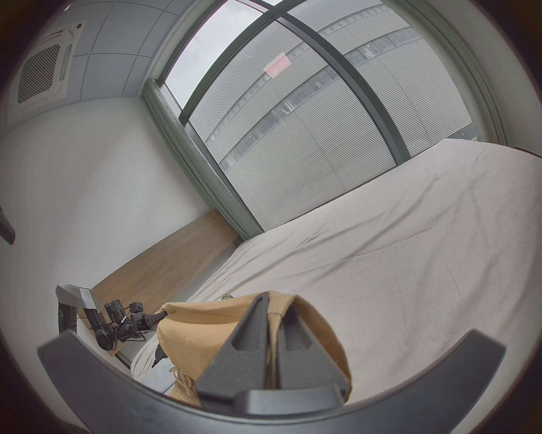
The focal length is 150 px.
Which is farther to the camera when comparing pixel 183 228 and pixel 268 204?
pixel 268 204

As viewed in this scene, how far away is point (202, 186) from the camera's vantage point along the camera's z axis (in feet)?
4.698

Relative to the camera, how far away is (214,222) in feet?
4.701

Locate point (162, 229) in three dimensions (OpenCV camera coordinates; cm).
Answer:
(-92.7, 10.3, 108.5)

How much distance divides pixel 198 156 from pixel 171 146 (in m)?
0.485

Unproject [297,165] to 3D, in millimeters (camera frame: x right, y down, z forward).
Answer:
(224, -430, 1158)

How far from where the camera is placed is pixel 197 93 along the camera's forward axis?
3.823ft

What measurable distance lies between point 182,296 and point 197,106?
1.881 meters

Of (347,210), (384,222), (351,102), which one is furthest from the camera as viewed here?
(351,102)

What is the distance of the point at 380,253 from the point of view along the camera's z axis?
328mm

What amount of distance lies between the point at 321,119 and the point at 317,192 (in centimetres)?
57.5

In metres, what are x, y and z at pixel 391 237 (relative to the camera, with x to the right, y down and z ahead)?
(0.350, 0.057, 0.347)

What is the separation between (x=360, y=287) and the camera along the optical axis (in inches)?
11.41

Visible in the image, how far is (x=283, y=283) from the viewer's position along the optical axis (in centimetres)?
50.2

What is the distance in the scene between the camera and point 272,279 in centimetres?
57.2

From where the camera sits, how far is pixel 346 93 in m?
0.791

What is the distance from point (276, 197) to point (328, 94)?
0.958 meters

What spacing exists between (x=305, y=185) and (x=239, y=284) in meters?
0.909

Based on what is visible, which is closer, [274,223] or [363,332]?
[363,332]

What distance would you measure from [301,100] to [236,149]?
73.6 centimetres

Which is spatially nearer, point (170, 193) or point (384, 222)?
point (384, 222)

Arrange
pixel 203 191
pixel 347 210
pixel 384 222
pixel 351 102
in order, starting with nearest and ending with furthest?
1. pixel 384 222
2. pixel 347 210
3. pixel 351 102
4. pixel 203 191

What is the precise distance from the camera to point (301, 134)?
1.045 metres
